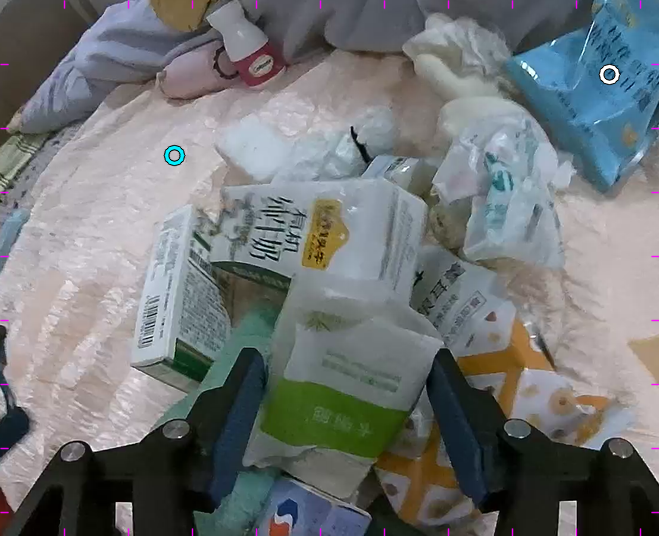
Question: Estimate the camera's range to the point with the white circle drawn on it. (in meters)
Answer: Looks like 0.125 m.

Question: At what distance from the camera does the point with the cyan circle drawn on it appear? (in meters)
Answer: Close to 0.365 m.

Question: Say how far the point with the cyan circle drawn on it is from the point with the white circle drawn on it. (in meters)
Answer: approx 0.394 m

